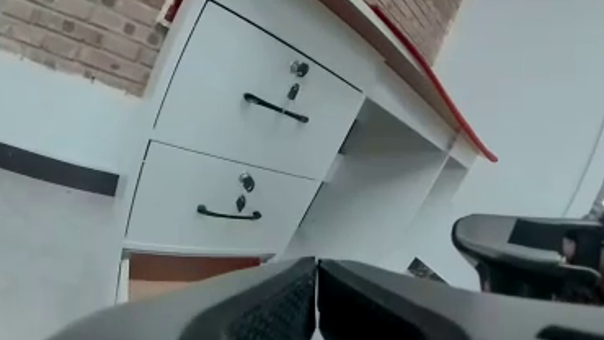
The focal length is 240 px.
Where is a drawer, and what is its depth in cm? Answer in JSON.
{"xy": [229, 59], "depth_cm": 29.4}
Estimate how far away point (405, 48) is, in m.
0.370
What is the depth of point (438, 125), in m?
0.683
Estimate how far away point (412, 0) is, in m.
1.188
